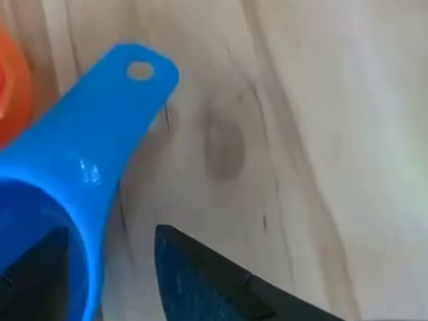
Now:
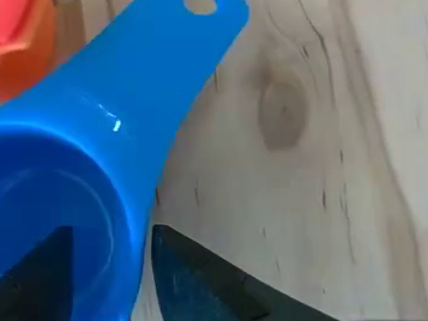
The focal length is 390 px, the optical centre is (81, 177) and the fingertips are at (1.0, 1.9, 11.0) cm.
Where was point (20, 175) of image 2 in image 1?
[3, 215]
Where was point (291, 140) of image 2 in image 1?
[233, 172]
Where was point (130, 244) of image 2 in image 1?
[88, 267]
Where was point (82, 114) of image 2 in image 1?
[50, 163]
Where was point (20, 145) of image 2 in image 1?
[3, 191]
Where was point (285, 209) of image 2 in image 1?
[232, 229]
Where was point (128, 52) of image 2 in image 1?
[83, 113]
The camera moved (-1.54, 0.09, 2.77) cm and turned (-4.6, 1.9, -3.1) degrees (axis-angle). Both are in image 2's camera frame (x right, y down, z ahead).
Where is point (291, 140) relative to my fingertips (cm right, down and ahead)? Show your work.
Same point in image 1: (233, 172)
Lens distortion: small
Without the rotation = (233, 172) rotated by (4.6, -1.9, 3.1) degrees = (220, 149)
Parallax in x = 220 − 291 = -71 px
Pixels from centre = 220 − 81 = 139 px
Depth = (focal length × move right − pixels from centre × move ahead) ÷ parallax = (390 × (-1.54) − 139 × 2.77) ÷ (-71) = (-600.6 − 385.03) ÷ (-71) = -985.63 ÷ (-71) = 13.9 cm
Right of the camera = (x − centre x) × depth ÷ focal length = (291 − 81) × 13.9 ÷ 390 = 7.5 cm
Down from the camera = (y − centre y) × depth ÷ focal length = (140 − 177) × 13.9 ÷ 390 = -1.3 cm
Offset = (right, down, depth) − fingertips = (7.5, -1.3, 13.9) − (1.0, 1.9, 11.0) = (6.5, -3.2, 2.9) cm
If I closed now, would that point be between the fingertips? no
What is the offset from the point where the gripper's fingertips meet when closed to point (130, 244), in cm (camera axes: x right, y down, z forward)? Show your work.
Same point in image 1: (88, 267)
Lens distortion: small
Without the rotation = (88, 267) rotated by (4.6, -1.9, 3.1) degrees = (71, 234)
Parallax in x = 71 − 130 = -59 px
Pixels from centre = 71 − 81 = -10 px
Depth = (focal length × move right − pixels from centre × move ahead) ÷ parallax = (390 × (-1.54) − (-10) × 2.77) ÷ (-59) = (-600.6 − (-27.7)) ÷ (-59) = -572.9 ÷ (-59) = 9.7 cm
Right of the camera = (x − centre x) × depth ÷ focal length = (130 − 81) × 9.7 ÷ 390 = 1.2 cm
Down from the camera = (y − centre y) × depth ÷ focal length = (244 − 177) × 9.7 ÷ 390 = 1.7 cm
Offset = (right, down, depth) − fingertips = (1.2, 1.7, 9.7) − (1.0, 1.9, 11.0) = (0.2, -0.2, -1.3) cm
If I closed now, would that point be between the fingertips? yes
